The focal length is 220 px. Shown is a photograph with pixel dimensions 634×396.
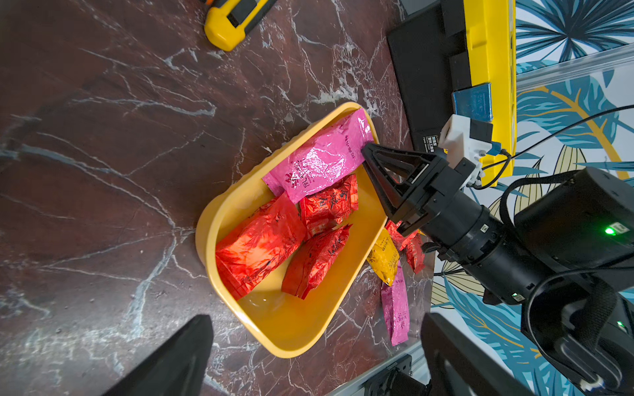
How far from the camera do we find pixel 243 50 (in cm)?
22.7

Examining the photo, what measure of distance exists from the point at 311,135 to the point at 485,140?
7.77 inches

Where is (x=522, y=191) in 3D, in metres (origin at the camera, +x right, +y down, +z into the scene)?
(0.578, -0.015, 0.621)

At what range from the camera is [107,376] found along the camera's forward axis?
15.9 centimetres

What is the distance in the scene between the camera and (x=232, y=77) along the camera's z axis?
0.219 meters

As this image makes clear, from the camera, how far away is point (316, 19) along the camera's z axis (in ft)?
0.981

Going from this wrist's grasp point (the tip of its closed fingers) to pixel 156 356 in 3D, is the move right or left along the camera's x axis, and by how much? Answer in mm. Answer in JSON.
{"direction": "left", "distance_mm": 50}

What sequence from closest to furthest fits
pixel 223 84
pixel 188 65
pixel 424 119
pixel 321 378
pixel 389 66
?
pixel 188 65, pixel 223 84, pixel 321 378, pixel 389 66, pixel 424 119

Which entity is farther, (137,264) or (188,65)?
(188,65)

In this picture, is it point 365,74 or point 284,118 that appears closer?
point 284,118

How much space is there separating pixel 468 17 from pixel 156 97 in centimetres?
43.3

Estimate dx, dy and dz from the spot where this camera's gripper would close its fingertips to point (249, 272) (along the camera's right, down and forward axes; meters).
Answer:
(-0.063, 0.017, 0.117)

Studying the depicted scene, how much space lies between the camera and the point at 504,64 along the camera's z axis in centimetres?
35.6

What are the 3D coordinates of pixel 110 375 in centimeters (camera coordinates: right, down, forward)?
(-15.0, 12.1, 16.1)

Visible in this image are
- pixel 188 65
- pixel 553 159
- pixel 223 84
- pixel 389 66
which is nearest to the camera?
pixel 188 65

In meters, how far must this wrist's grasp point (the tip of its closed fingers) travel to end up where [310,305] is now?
0.165

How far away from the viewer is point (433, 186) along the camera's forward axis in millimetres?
207

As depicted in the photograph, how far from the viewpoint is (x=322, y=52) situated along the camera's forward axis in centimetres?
30.9

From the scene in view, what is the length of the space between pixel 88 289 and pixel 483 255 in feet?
1.046

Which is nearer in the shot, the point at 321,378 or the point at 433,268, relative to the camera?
the point at 321,378

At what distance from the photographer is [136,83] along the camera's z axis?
167mm

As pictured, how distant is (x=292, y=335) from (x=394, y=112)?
1.401ft

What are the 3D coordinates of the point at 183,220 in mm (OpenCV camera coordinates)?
(-114, 19, 192)

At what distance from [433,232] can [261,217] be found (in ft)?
0.574

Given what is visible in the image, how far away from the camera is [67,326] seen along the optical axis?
145mm

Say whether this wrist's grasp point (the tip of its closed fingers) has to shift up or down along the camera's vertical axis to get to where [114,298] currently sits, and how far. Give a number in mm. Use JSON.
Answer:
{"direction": "down", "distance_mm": 19}

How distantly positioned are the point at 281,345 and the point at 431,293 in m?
0.608
